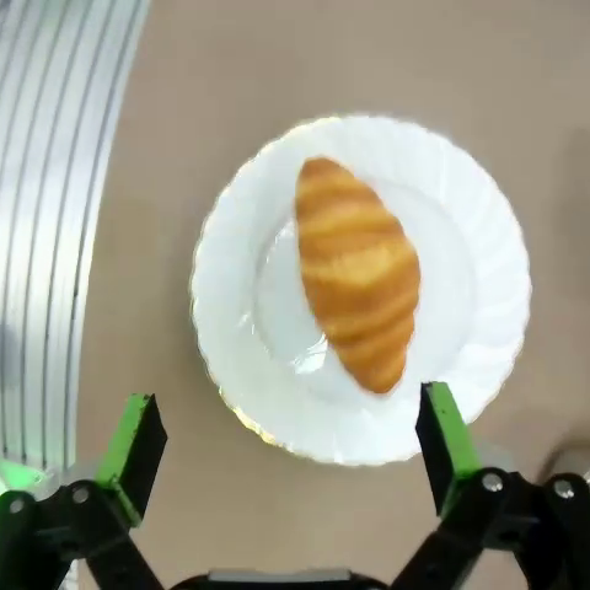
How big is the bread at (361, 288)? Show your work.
Actual span ≈ 13.0 cm
Endpoints: (351, 174), (370, 391)
Apparent span = sqrt((370 - 351)^2 + (391 - 174)^2) = 218 px
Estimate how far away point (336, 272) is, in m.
0.235
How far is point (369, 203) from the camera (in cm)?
24.1
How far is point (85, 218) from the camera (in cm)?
42.0
